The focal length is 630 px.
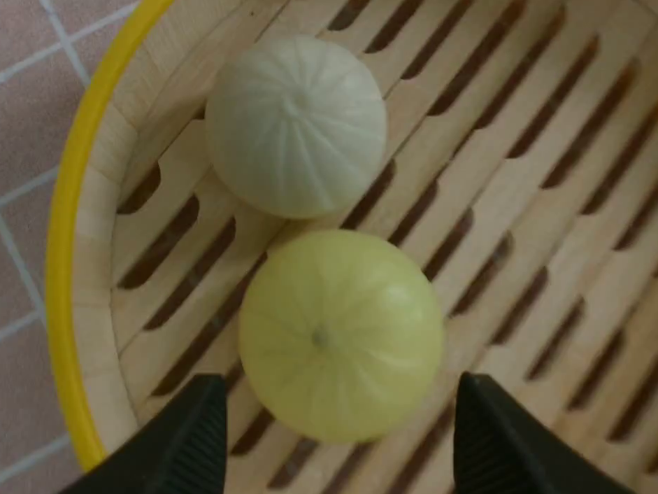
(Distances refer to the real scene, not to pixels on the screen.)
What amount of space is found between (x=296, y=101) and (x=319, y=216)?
0.113ft

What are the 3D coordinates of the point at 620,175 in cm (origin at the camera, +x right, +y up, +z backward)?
(9.3, 2.3, -20.4)

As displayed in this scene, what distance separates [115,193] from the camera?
18.7 centimetres

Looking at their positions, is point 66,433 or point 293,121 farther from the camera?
point 66,433

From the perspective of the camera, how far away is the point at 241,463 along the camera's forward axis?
18.0 cm

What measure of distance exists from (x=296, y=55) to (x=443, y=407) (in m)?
0.109

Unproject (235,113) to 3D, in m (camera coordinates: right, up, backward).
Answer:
(-0.024, 0.034, -0.163)

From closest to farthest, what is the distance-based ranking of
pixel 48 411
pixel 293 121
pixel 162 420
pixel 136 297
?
pixel 162 420
pixel 293 121
pixel 136 297
pixel 48 411

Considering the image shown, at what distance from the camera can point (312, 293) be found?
0.502ft

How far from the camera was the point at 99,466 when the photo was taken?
0.082m

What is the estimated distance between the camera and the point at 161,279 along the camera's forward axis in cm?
18.7

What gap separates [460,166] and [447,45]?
4.1cm

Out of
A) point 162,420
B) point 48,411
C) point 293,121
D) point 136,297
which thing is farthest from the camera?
point 48,411

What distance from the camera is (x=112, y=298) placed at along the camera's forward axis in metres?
0.184

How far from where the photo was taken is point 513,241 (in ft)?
0.647

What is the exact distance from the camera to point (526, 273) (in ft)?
0.640

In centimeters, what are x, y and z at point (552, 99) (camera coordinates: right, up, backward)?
(7.3, 4.8, -21.0)

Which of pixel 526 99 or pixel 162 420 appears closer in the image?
pixel 162 420

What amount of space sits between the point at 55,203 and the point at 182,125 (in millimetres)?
53

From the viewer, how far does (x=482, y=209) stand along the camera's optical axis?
198 mm

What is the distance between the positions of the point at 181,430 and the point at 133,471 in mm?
11

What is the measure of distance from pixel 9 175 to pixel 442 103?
14.9 cm
